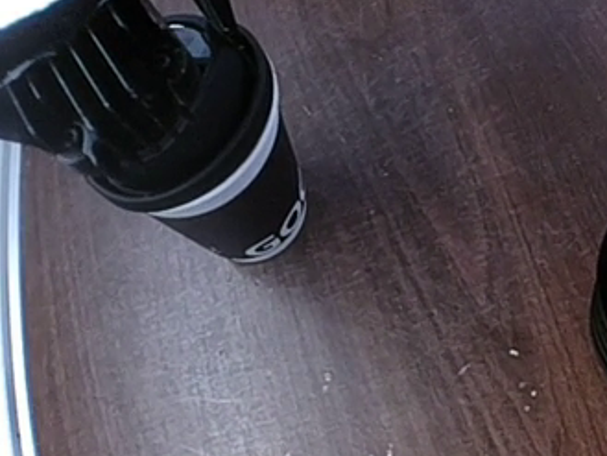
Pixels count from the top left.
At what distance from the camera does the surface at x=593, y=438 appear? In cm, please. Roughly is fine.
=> It's roughly 25 cm from the lens.
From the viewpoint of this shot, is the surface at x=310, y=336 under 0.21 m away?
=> No.
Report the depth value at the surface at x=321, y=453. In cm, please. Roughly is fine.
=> The camera is 29 cm from the surface at x=321, y=453.
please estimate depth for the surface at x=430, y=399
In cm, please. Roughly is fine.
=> Its depth is about 28 cm.
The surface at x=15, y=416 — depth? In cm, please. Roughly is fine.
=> About 35 cm.
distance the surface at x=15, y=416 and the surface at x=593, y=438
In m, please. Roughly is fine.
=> Roughly 0.32 m in a straight line.
